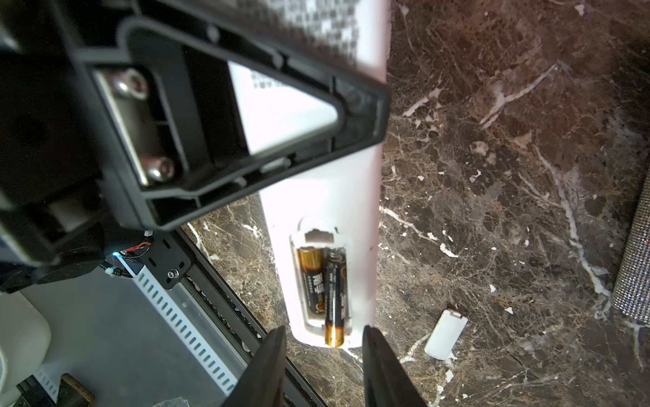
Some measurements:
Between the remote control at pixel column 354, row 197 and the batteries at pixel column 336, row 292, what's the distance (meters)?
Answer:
0.045 m.
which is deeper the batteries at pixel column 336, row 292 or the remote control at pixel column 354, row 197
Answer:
The batteries.
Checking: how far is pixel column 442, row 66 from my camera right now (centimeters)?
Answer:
22.0 cm.
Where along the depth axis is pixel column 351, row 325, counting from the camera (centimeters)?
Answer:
11.5 cm.
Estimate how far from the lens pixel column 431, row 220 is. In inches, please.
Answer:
9.6 in.
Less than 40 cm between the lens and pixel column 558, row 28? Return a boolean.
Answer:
True
